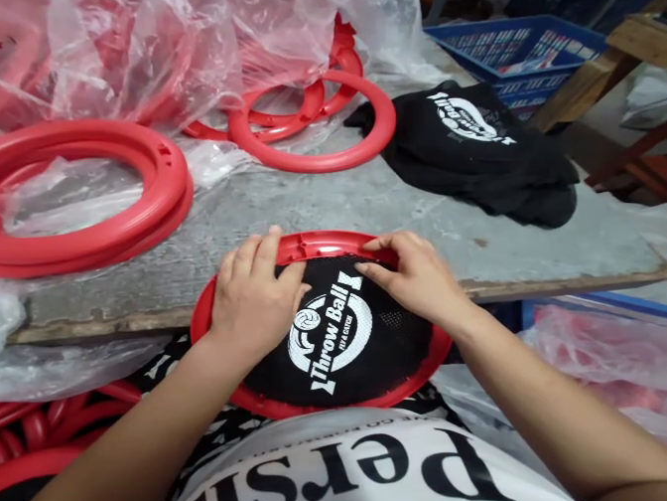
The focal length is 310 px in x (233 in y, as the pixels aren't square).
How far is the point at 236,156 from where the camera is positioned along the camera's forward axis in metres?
0.480

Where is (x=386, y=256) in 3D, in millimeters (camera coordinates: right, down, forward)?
(58, 8, 370)

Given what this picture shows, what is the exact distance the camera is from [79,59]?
38.2cm

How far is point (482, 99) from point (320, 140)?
110.8 centimetres

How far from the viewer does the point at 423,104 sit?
529 mm

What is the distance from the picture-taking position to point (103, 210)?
15.74 inches

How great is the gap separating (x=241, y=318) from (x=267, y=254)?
3.22 inches

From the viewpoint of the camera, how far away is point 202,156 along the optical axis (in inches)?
18.90

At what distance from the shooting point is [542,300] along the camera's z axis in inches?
31.09

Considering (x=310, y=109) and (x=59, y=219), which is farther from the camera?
(x=310, y=109)

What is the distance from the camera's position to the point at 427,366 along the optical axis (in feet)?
1.276

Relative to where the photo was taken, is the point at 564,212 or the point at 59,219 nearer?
the point at 59,219

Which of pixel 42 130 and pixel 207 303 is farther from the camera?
pixel 42 130

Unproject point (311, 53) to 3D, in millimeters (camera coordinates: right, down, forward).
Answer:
(-40, -442, 517)

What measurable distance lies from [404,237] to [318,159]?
26.9 centimetres

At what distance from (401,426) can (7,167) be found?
0.590 m

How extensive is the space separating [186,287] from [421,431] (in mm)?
296

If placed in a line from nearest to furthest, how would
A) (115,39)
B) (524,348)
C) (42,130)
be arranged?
(524,348) → (42,130) → (115,39)

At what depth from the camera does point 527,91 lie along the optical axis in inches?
52.60

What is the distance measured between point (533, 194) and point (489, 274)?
0.182 meters

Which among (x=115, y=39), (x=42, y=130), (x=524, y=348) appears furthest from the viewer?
(x=115, y=39)

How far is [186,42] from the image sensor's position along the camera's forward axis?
429 millimetres

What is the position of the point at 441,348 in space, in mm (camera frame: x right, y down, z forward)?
(125, 153, 395)
